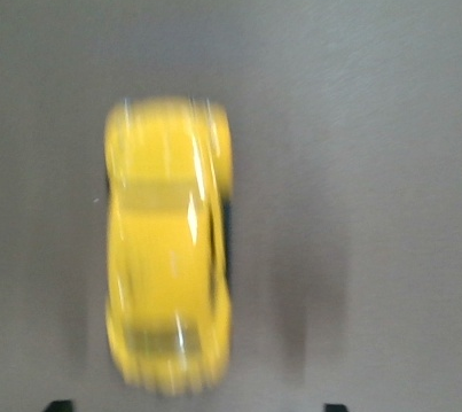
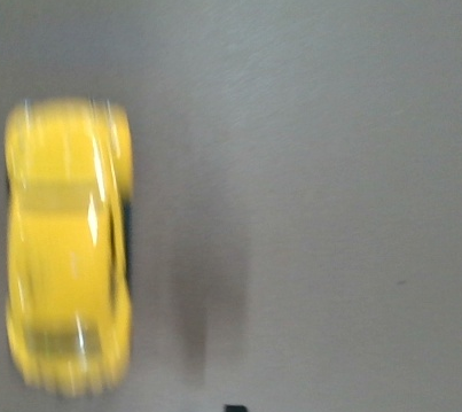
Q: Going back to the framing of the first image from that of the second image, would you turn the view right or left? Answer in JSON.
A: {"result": "left"}
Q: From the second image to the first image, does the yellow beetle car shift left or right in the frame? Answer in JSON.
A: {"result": "right"}
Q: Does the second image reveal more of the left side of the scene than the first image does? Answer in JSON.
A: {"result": "no"}
